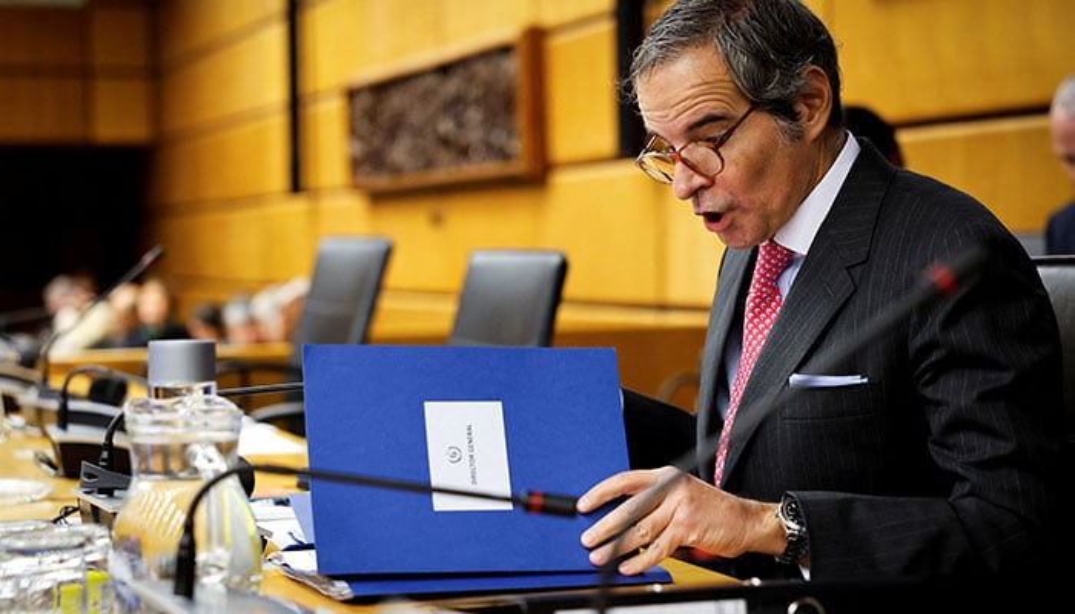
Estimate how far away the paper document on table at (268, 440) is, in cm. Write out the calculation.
Edge pixels: (238, 442), (304, 442)
True size: about 12.6 cm
Apparent size = 304 - 238 = 66 px
Focal length: about 1430 px
Distance = focal length * true size / apparent size = 1430 * 12.6 / 66 = 273.0 cm
